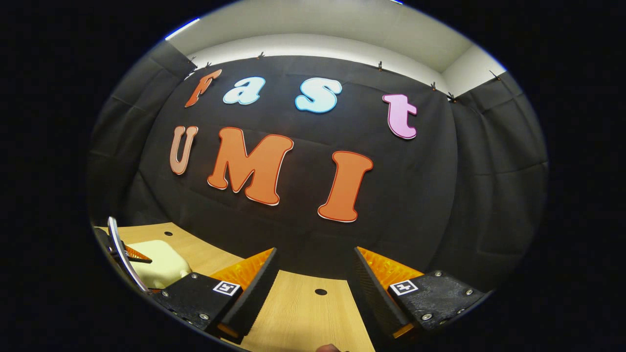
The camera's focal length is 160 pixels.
Input: How much distance separates the camera from the spot at (x=306, y=78)? No need to be exact.
Output: 607 mm
Input: Give me the range from the camera to the spot at (x=360, y=213). No need to be exact.
Output: 583 mm
Input: camera to the spot at (x=274, y=157) distance pls
No need to be exact.
Output: 582 mm
Input: Please estimate how far the spot at (x=296, y=98) lies from the spot at (x=336, y=83). No need to be exact.
Output: 211 mm
Input: I want to know how far the spot at (x=295, y=243) is from the camera. No need to be exact.
Output: 588 mm
Input: Distance of the spot at (x=296, y=98) from the lens? No need to be exact.
Output: 599 mm
Input: Camera-to-spot at (x=401, y=197) range? No need to be exact.
Output: 583 mm
Input: Estimate the distance from the camera to the spot at (x=336, y=83). No need to be exact.
Output: 601 mm
